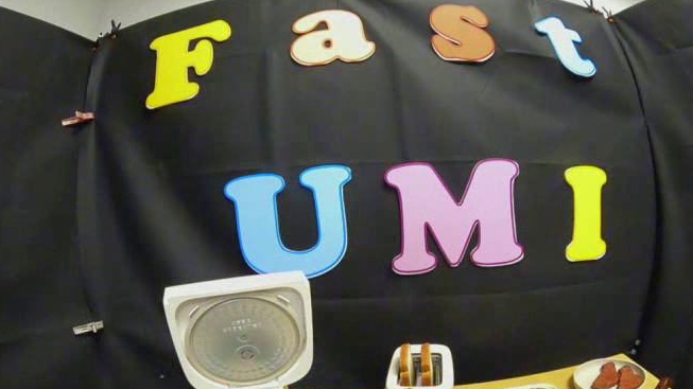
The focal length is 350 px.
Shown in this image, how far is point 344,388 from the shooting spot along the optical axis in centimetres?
78.4

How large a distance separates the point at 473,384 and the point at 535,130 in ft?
2.511

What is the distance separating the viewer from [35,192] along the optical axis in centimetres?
66.8

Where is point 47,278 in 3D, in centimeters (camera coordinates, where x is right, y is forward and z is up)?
(-83.4, 64.9, -23.1)

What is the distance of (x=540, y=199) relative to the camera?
0.788 meters

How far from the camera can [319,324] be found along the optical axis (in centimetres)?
80.8

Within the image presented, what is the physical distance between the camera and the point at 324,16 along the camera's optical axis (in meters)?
0.885

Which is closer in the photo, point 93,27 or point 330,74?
point 330,74

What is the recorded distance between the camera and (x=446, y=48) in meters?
0.852

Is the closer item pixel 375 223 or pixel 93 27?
pixel 375 223

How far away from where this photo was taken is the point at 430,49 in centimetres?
85.6

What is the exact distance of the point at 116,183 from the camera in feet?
2.826

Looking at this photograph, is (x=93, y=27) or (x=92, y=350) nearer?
(x=92, y=350)

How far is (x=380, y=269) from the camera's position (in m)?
0.812

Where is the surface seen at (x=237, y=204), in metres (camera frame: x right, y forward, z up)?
(-0.282, 0.850, -0.024)

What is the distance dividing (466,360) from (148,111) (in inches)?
48.43

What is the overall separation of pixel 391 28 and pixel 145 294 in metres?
1.130

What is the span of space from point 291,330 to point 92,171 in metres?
0.857

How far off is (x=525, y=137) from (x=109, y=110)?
1.259 m

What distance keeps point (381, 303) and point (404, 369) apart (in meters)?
0.270

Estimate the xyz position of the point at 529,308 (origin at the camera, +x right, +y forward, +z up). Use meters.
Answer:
(0.496, 0.764, -0.321)
